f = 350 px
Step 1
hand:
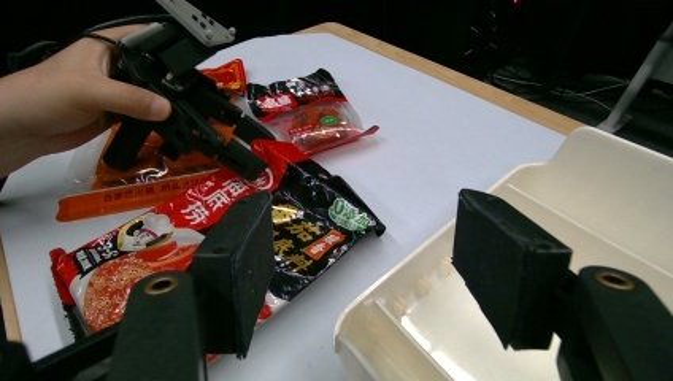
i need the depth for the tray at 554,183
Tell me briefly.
The tray at 554,183 sits 10.6 inches from the camera.
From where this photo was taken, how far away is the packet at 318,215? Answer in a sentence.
Along the camera's viewing axis, the packet at 318,215 is 11.3 inches out.
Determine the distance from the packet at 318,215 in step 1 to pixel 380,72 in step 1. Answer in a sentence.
distance from the packet at 318,215 in step 1 to pixel 380,72 in step 1 is roughly 11.6 inches
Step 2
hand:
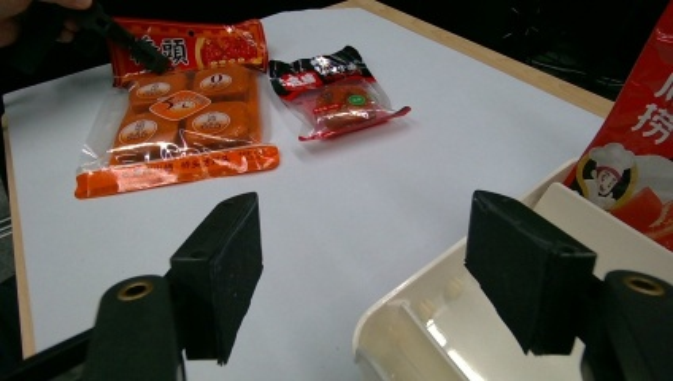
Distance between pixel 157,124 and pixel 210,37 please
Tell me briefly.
The straight-line distance between pixel 157,124 and pixel 210,37 is 6.2 inches.
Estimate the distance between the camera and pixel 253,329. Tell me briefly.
From the lens, pixel 253,329 is about 8.7 inches away.
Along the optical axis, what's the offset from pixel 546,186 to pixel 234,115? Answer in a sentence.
With pixel 546,186 set to zero depth, pixel 234,115 sits at 4.8 inches.
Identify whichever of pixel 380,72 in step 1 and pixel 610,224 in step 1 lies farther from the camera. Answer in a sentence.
From the camera's viewpoint, the farther of pixel 380,72 in step 1 and pixel 610,224 in step 1 is pixel 380,72 in step 1.
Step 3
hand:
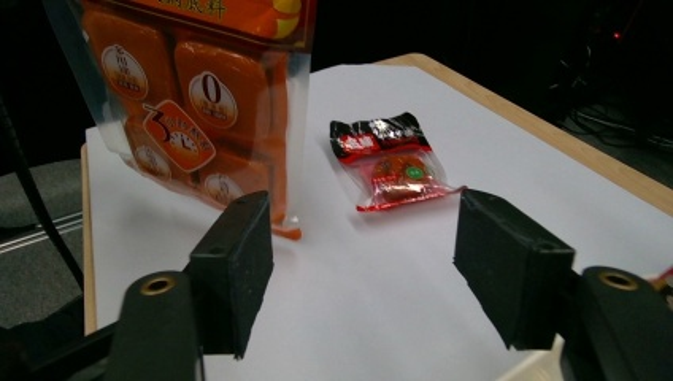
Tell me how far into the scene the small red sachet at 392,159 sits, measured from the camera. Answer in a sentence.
The small red sachet at 392,159 has a depth from the camera of 14.8 inches.
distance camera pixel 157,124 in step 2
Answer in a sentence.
The estimated depth of pixel 157,124 in step 2 from the camera is 13.2 inches.
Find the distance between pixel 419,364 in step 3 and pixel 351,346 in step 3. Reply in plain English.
Straight-line distance, pixel 419,364 in step 3 to pixel 351,346 in step 3: 2.0 inches.
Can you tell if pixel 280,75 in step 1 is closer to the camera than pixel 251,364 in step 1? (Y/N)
N
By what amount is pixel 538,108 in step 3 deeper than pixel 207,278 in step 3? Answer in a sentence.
How much farther pixel 538,108 in step 3 is than pixel 207,278 in step 3 from the camera: 58.3 inches.
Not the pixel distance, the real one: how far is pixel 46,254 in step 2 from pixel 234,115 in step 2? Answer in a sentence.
The Euclidean distance from pixel 46,254 in step 2 to pixel 234,115 in step 2 measures 7.6 inches.
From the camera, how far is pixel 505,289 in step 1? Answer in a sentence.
The camera sees pixel 505,289 in step 1 at a depth of 3.0 inches.
